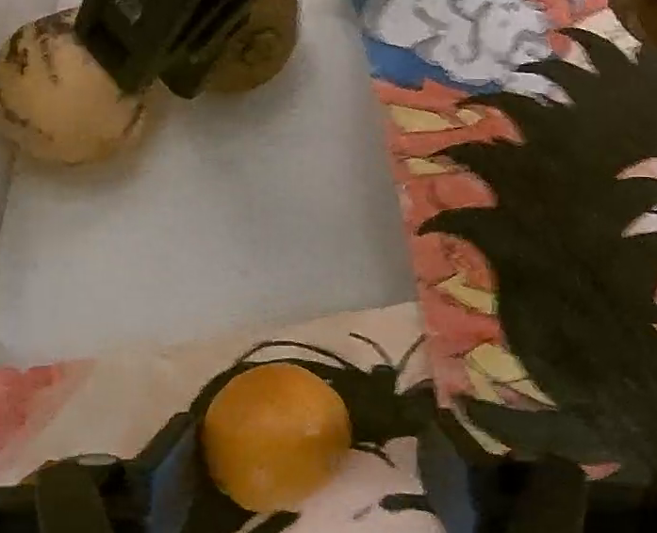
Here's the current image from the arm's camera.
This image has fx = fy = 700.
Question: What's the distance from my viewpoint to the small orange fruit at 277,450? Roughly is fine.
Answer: Estimated at 148 mm.

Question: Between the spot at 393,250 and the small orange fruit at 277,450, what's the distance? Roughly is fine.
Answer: About 69 mm.

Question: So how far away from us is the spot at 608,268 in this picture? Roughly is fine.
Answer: The camera is 178 mm from the spot at 608,268.

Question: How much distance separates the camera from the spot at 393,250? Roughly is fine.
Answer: It's roughly 193 mm from the lens.

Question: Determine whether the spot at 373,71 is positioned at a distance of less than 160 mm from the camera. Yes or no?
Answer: no

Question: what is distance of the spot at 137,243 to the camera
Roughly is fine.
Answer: It's roughly 208 mm from the lens.

